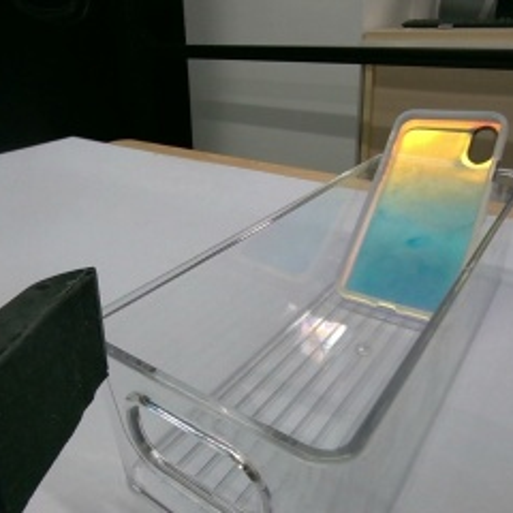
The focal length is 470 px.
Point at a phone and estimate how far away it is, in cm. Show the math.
Pixel: (424, 210)
Edges: (373, 189), (481, 224)
Span in pixels = sqrt((481 - 373)**2 + (224 - 189)**2) = 114 px
Physical span ~ 7.3 cm
Depth = focal length * physical span / span in pixels = 470 * 7.3 / 114 = 30.1 cm
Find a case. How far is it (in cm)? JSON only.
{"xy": [281, 381], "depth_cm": 22.6}
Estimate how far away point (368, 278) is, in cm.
29.3
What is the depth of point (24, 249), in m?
0.371
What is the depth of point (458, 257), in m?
0.273
